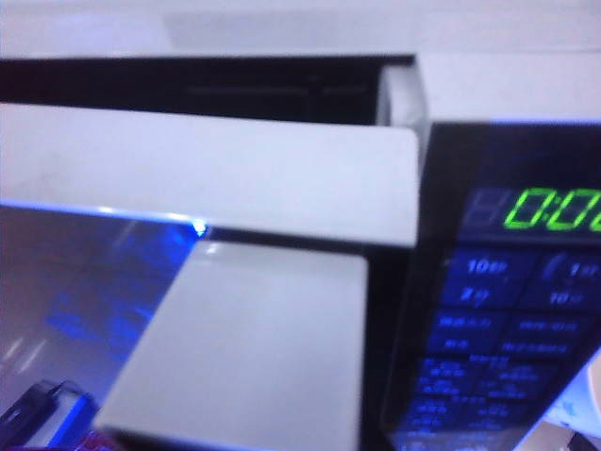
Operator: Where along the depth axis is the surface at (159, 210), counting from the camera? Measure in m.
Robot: about 0.073 metres
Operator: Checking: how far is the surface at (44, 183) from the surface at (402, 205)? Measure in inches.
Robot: about 2.5 inches
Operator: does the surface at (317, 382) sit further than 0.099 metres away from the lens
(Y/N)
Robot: N
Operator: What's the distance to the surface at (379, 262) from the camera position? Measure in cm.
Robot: about 7.3 centimetres
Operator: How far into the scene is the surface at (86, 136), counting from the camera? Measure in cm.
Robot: about 8.4 centimetres
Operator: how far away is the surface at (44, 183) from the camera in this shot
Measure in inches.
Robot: about 3.0 inches
